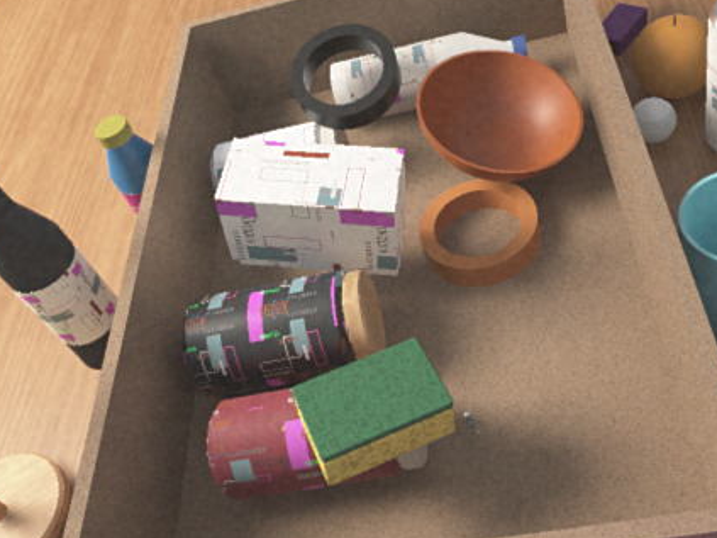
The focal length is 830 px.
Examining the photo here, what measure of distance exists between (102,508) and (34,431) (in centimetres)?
22.8

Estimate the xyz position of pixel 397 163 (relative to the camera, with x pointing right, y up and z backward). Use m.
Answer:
(0.030, 0.080, -0.631)

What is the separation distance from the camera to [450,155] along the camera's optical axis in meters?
0.690

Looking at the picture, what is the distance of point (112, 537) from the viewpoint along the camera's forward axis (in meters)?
0.547

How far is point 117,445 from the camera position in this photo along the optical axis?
574 millimetres

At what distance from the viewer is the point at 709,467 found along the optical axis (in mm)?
512

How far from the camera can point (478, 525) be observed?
1.856 feet

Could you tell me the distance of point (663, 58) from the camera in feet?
2.370

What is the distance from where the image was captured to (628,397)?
592mm

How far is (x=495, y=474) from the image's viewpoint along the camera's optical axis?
1.919 ft

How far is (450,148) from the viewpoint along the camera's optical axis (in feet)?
2.469

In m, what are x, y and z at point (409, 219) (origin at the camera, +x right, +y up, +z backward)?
(0.047, 0.046, -0.765)

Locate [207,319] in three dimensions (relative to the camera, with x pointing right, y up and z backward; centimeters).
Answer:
(-11.6, -3.9, -64.7)
